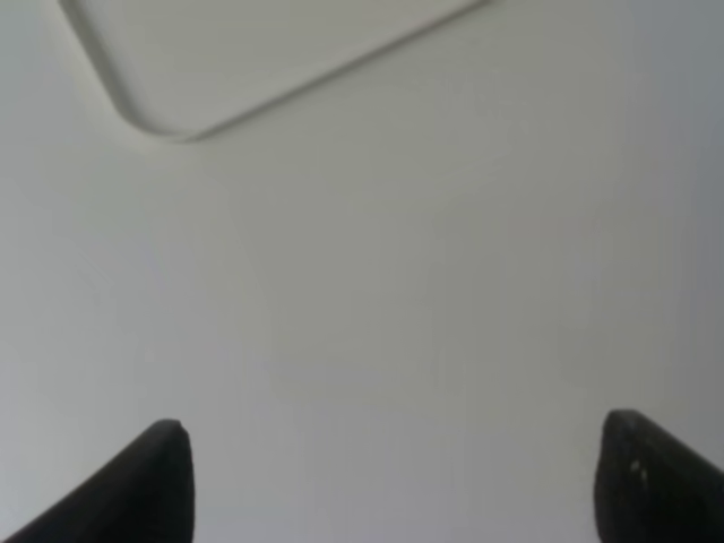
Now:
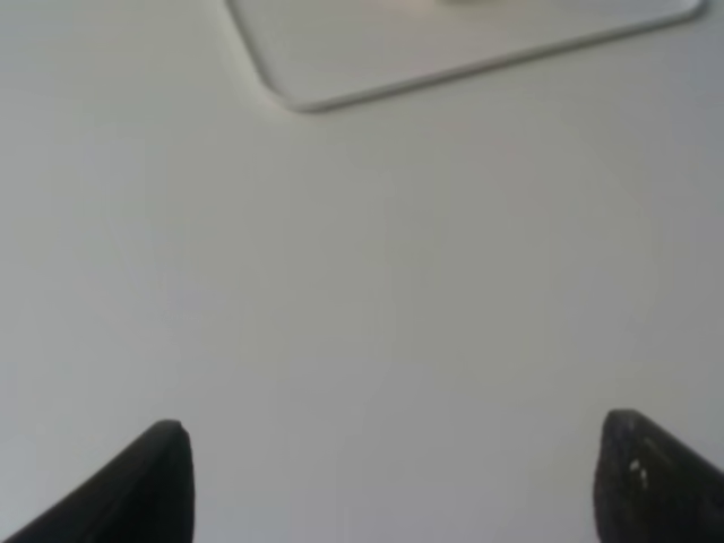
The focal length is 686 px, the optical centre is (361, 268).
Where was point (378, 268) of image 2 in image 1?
[293, 367]
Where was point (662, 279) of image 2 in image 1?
[598, 324]
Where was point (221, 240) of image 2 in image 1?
[106, 362]
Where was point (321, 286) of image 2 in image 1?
[233, 402]
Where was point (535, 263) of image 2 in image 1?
[463, 327]
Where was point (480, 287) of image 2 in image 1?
[407, 371]
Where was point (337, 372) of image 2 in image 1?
[267, 506]
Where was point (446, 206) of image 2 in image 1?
[358, 269]
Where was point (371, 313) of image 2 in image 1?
[293, 426]
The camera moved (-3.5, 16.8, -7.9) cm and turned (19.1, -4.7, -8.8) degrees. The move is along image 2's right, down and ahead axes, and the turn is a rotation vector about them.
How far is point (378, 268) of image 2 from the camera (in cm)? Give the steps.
Match in image 1: (293, 367)
Lens distortion: small
Without the rotation = (293, 367) rotated by (-19.1, 4.7, 8.8) degrees = (311, 611)
Disparity in y = 611 - 268 = 343 px
Pixels from centre = 611 - 268 = 343 px
Depth = (focal length · move down - pixels from centre · move ahead) / disparity = (686 · 16.8 - 343 · (-7.9)) / 343 = (11524.8 - (-2709.7)) / 343 = 14234.5 / 343 = 41.5 cm
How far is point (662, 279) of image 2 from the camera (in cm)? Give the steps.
Match in image 1: (598, 324)
Lens distortion: small
Without the rotation = (598, 324) rotated by (-19.1, 4.7, 8.8) degrees = (659, 623)
Disparity in y = 623 - 279 = 344 px
Pixels from centre = 623 - 268 = 355 px
Depth = (focal length · move down - pixels from centre · move ahead) / disparity = (686 · 16.8 - 355 · (-7.9)) / 344 = (11524.8 - (-2804.5)) / 344 = 14329.3 / 344 = 41.7 cm
